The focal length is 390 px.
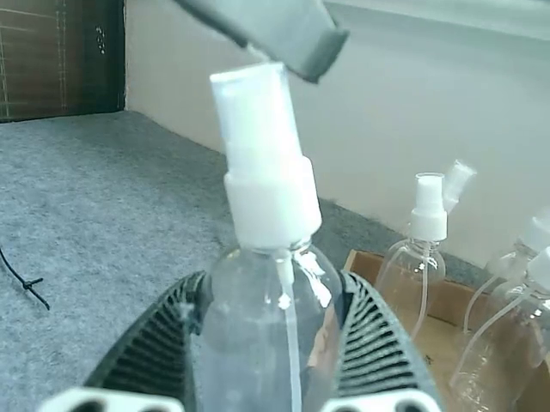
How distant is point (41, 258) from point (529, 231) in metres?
0.378

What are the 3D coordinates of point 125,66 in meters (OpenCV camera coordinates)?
(-0.290, -0.255, 0.707)

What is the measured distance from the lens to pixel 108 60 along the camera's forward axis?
0.691m

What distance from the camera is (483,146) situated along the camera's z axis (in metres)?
0.413

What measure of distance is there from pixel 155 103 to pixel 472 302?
0.588 m

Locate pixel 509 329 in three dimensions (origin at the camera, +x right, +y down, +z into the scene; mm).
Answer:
(141, 77, 243)

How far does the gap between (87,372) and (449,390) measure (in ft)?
0.806

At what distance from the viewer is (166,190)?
1.569 feet

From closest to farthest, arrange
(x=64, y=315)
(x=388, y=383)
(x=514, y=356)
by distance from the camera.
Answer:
(x=388, y=383) → (x=514, y=356) → (x=64, y=315)

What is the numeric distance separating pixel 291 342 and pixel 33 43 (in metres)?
0.694

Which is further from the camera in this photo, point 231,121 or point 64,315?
point 64,315

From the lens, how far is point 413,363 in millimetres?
86

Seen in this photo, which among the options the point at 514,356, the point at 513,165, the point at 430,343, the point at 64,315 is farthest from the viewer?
the point at 513,165

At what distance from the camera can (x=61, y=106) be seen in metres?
0.671

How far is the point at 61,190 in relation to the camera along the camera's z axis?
43.3 centimetres

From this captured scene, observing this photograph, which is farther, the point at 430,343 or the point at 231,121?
the point at 430,343

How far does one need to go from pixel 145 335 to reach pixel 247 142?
52 millimetres

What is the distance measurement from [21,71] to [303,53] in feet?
2.166

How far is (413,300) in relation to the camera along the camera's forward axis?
0.896 feet

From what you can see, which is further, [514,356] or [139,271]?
[139,271]

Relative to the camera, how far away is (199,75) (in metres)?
0.610

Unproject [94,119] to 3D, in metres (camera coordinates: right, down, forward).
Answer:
(-0.321, -0.147, 0.656)

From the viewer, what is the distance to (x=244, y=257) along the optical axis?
109 mm
